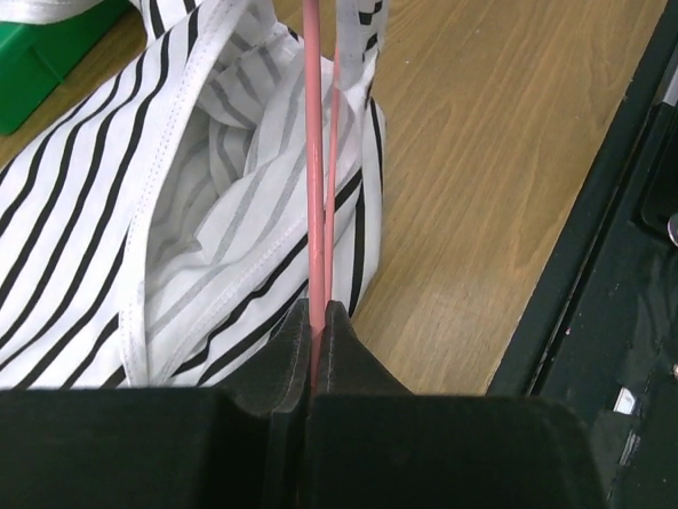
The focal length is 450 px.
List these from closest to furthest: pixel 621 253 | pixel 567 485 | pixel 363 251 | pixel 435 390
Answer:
pixel 567 485 < pixel 363 251 < pixel 435 390 < pixel 621 253

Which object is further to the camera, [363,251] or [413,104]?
[413,104]

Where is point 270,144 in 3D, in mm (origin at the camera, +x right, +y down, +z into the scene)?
(-37, -59, 241)

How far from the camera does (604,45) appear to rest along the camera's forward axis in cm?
35.4

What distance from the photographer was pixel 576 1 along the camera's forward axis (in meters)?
0.362

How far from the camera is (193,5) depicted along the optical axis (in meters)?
0.233

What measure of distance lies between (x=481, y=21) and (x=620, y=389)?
286mm

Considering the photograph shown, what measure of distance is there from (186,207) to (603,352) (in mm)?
279

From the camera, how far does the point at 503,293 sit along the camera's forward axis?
29.4 cm

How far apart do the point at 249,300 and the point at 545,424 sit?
191 millimetres

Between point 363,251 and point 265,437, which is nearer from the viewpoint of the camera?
point 265,437

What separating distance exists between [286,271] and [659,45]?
36.8 centimetres

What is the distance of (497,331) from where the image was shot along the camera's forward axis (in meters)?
0.287

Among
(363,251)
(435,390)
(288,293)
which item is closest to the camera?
(288,293)

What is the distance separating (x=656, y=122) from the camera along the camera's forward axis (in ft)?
1.122

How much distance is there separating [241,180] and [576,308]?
0.233 metres

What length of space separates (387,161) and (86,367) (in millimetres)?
215

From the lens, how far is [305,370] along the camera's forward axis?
8.8 cm

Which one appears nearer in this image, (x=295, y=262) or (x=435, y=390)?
(x=295, y=262)

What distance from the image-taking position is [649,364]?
29.1 cm

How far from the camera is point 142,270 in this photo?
20.6cm

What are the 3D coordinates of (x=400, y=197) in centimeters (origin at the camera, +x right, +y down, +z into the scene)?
(4.2, -3.9, 30.3)

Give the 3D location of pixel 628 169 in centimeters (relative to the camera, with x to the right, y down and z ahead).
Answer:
(21.5, -6.3, 32.9)
